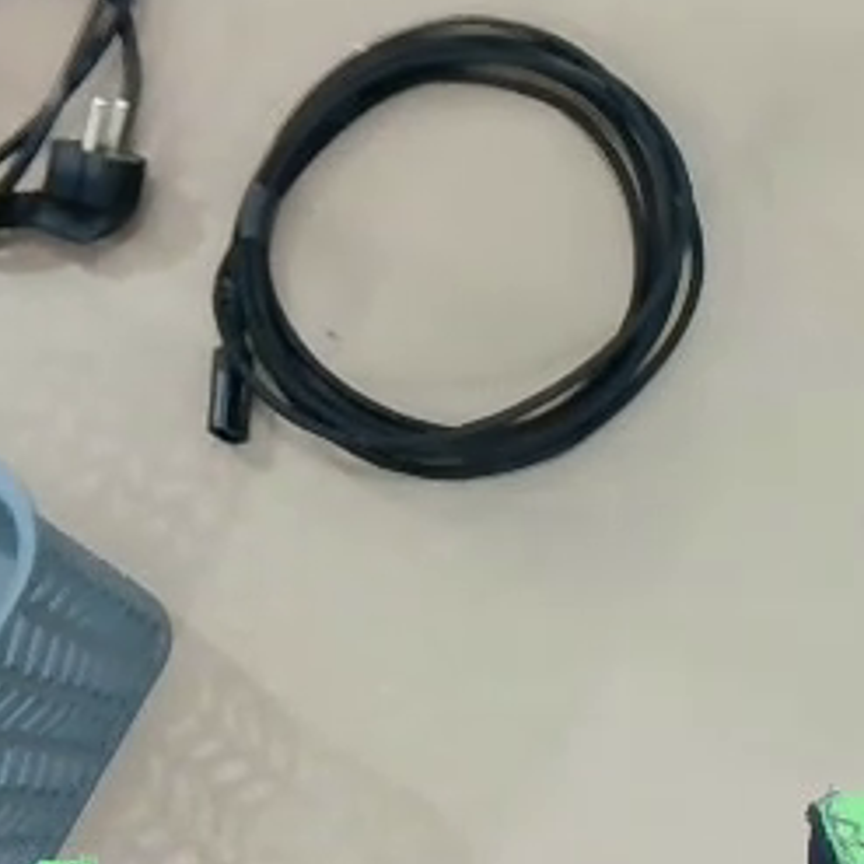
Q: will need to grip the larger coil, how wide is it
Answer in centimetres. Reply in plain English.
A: About 16.2 centimetres across.
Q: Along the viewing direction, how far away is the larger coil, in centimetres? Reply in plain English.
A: Depth: 43.1 centimetres.
